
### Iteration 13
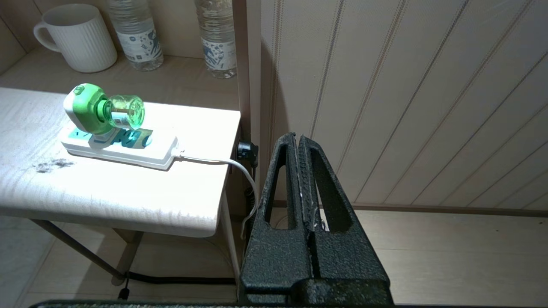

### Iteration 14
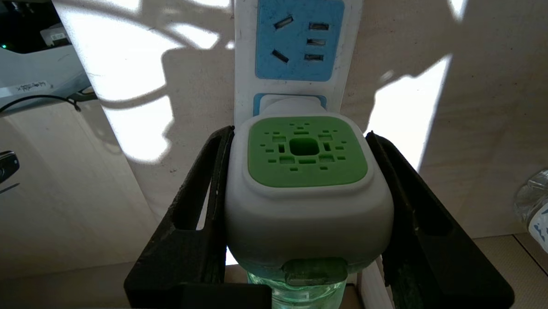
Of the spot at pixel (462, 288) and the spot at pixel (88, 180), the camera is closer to the spot at pixel (462, 288).
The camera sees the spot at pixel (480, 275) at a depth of 6.3 cm.
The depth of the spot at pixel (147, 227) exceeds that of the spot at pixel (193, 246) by 134.1 cm.
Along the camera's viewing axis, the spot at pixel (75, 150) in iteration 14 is 115.5 cm out.
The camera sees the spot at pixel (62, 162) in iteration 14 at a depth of 118.7 cm.
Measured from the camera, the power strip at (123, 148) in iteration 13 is 39.5 cm away.
